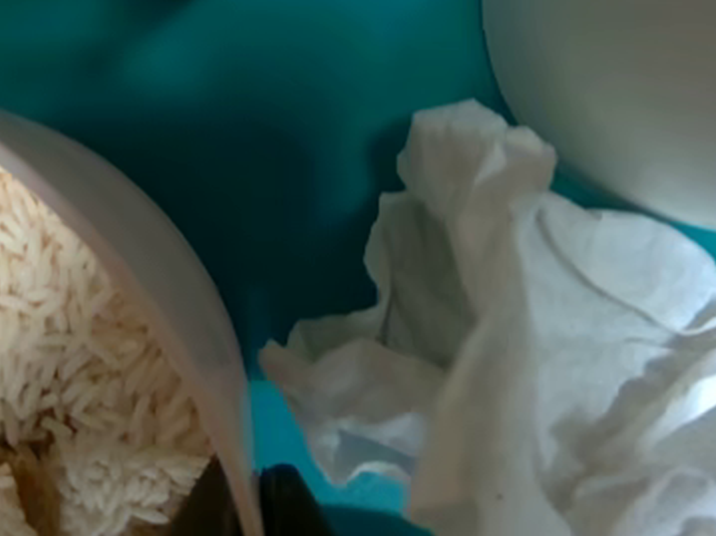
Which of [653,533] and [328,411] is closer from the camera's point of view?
[653,533]

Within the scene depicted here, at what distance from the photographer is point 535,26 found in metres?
0.087

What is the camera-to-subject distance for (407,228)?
0.321 ft

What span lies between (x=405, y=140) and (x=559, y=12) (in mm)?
30

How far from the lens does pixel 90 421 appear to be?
86mm

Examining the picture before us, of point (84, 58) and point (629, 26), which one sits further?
point (84, 58)

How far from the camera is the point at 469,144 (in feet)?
0.269

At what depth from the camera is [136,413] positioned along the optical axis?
3.43 inches

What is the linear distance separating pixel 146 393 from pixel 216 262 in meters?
0.028

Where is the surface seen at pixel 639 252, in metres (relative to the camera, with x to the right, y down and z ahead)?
(0.037, -0.002, 0.093)

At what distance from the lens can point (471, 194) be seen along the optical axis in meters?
0.082

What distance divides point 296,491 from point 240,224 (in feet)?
0.146

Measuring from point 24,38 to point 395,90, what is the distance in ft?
0.195

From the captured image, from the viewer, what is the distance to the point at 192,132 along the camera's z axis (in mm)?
101

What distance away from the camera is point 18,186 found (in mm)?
82

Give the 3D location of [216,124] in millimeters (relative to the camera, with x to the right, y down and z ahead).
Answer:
(-23, -23, 101)

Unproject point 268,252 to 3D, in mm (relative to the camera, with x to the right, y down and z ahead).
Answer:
(-15, -3, 108)

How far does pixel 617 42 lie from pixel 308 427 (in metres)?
0.066

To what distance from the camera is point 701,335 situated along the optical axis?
92mm

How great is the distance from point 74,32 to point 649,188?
0.279ft
